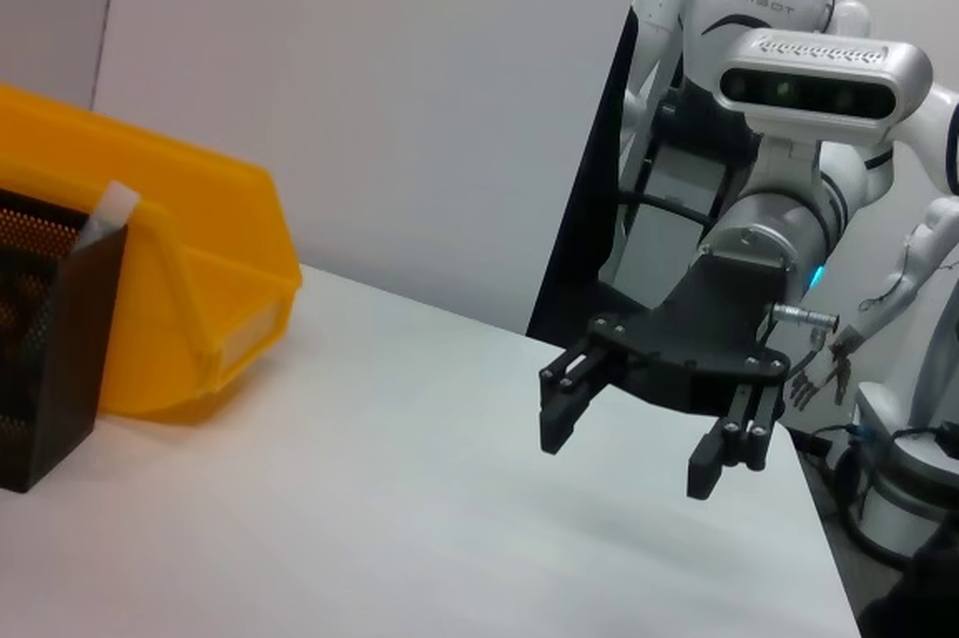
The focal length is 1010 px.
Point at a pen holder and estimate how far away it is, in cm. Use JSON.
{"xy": [57, 293], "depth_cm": 41.4}
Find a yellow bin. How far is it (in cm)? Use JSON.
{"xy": [211, 276], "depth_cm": 61.2}
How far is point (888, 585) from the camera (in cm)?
237.2
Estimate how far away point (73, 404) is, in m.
0.467
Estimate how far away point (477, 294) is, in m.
0.888
